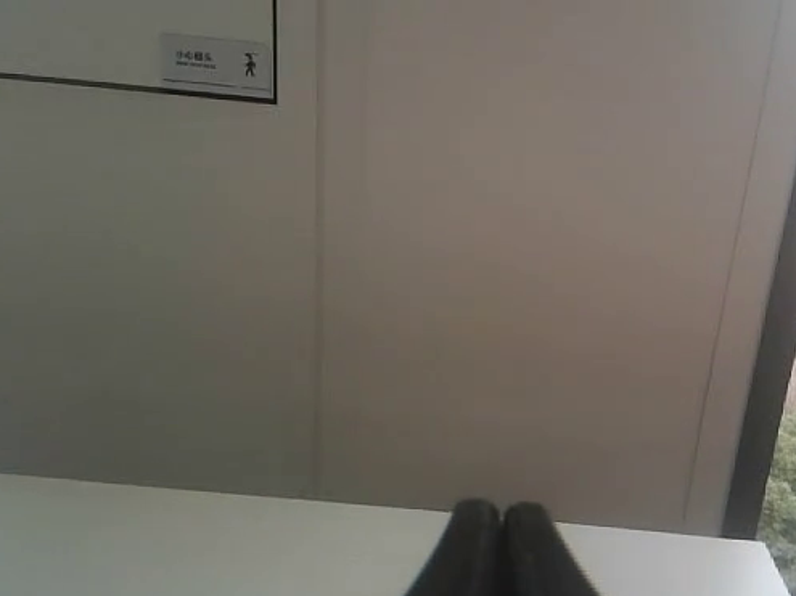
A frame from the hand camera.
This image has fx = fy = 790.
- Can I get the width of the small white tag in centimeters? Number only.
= 5.8
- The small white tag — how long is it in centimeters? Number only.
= 12.6
